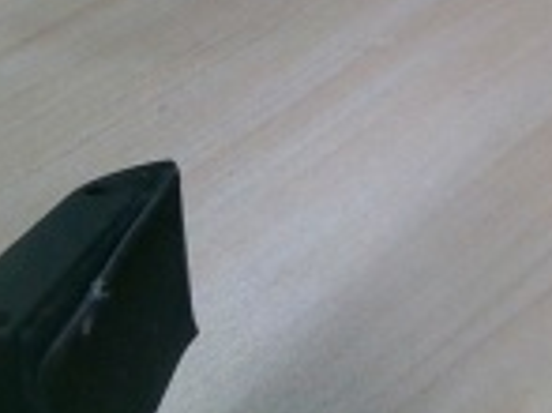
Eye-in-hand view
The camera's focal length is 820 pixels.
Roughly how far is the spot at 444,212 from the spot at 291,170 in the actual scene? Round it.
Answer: 3 cm
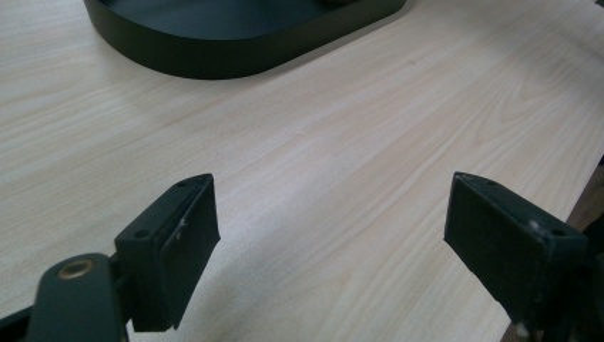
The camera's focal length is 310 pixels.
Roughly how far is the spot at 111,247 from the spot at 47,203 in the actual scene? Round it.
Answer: 4 cm
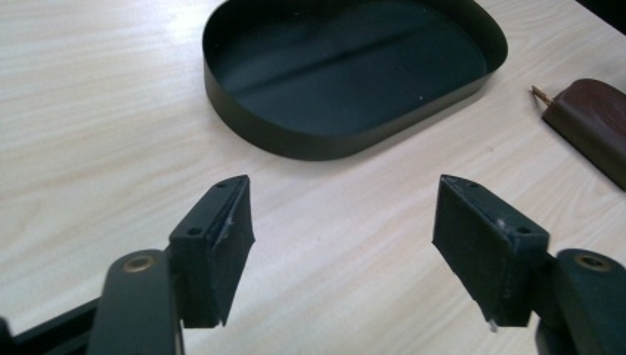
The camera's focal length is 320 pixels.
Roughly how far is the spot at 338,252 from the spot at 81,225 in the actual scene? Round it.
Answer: 14 cm
